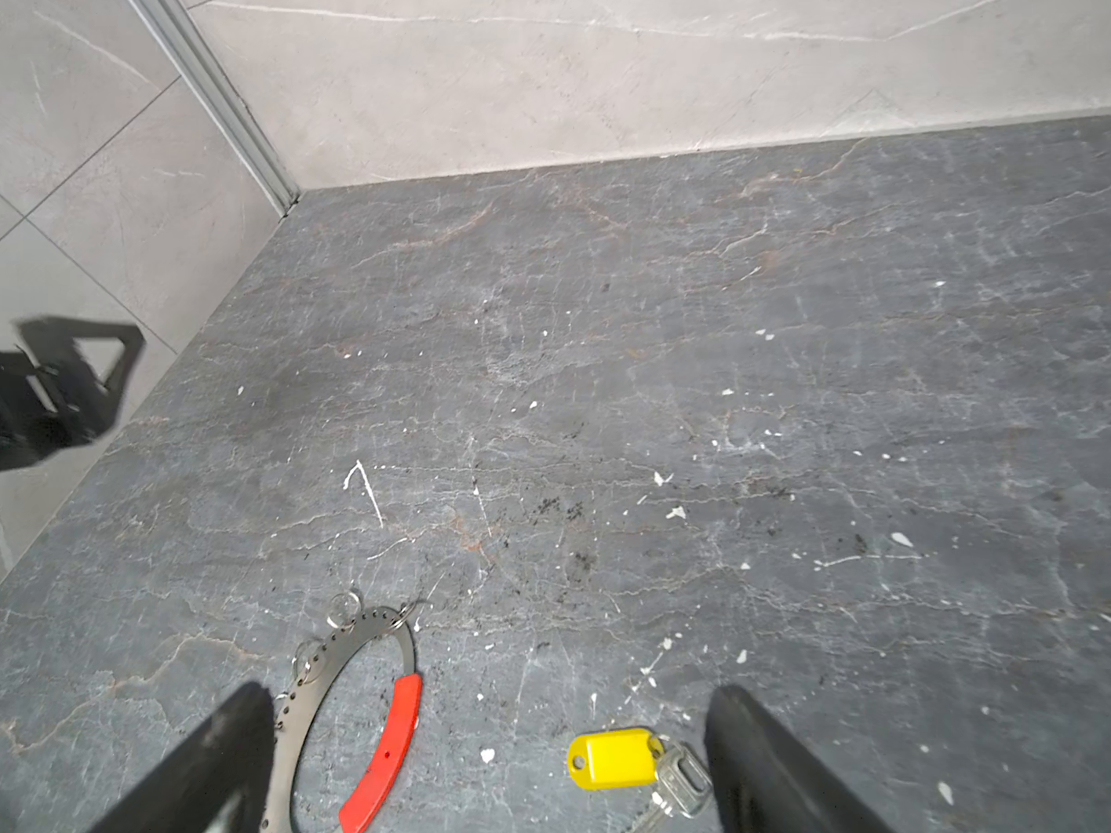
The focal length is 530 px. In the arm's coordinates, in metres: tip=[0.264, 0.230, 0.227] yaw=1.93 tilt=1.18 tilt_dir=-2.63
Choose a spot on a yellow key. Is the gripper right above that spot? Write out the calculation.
Yellow key: at (611, 760)
Spot straight below the gripper: (639, 809)
Offset right in the picture ≈ -0.010 m
Offset up in the picture ≈ 0.019 m
Picture right, in the arm's axes = (cos(yaw), sin(yaw)) = (cos(1.93), sin(1.93)) = (-0.352, 0.936)
Picture up, in the arm's axes = (-sin(yaw), cos(yaw)) = (-0.936, -0.352)
Move = offset right · picture right + offset up · picture up = -0.010 · (-0.352, 0.936) + 0.019 · (-0.936, -0.352) = (-0.014, -0.016) m
New position = tip + move = (0.264, 0.230) + (-0.014, -0.016) = (0.250, 0.214) m
Length of the move = √((-0.014)² + (-0.016)²) = 0.021 m
Lined up (within 0.02 m)? 0.021 ≥ 0.02, so no
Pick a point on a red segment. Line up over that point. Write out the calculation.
Red segment: at (360, 809)
Spot straight below the gripper: (639, 809)
Offset right in the picture ≈ -0.153 m
Offset up in the picture ≈ 0.005 m
Picture right, in the arm's axes = (cos(yaw), sin(yaw)) = (cos(1.93), sin(1.93)) = (-0.352, 0.936)
Picture up, in the arm's axes = (-sin(yaw), cos(yaw)) = (-0.936, -0.352)
Move = offset right · picture right + offset up · picture up = -0.153 · (-0.352, 0.936) + 0.005 · (-0.936, -0.352) = (0.049, -0.145) m
New position = tip + move = (0.264, 0.230) + (0.049, -0.145) = (0.313, 0.085) m
Length of the move = √(0.049² + (-0.145)²) = 0.153 m
Lined up to begin with (within 0.02 m)? 0.153 ≥ 0.02, so no
